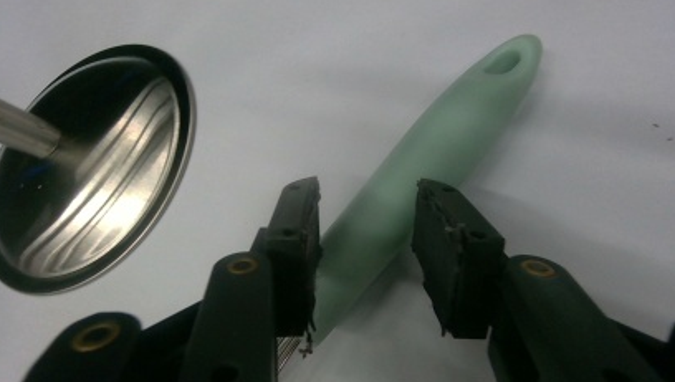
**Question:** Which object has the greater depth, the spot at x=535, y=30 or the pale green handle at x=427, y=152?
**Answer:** spot at x=535, y=30

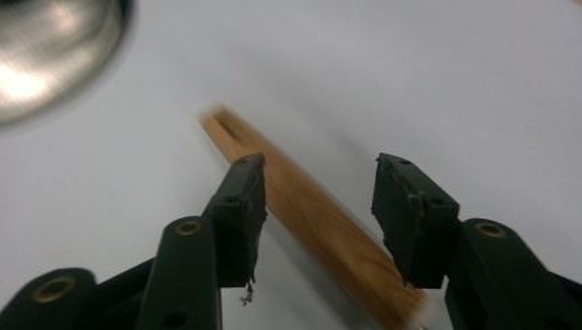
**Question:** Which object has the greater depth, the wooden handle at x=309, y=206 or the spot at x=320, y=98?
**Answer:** spot at x=320, y=98

